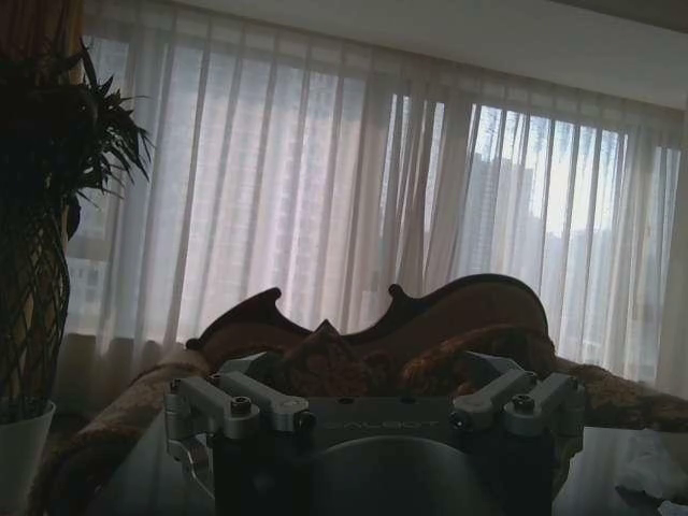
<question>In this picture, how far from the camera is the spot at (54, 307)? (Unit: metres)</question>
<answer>It's 1.670 metres away.</answer>
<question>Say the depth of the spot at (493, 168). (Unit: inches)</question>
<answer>About 106.0 inches from the camera.</answer>
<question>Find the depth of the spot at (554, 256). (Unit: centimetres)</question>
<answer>I'd say 274.8 centimetres.</answer>
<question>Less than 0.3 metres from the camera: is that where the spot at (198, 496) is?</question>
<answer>no</answer>
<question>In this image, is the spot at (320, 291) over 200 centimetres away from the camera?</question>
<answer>yes</answer>
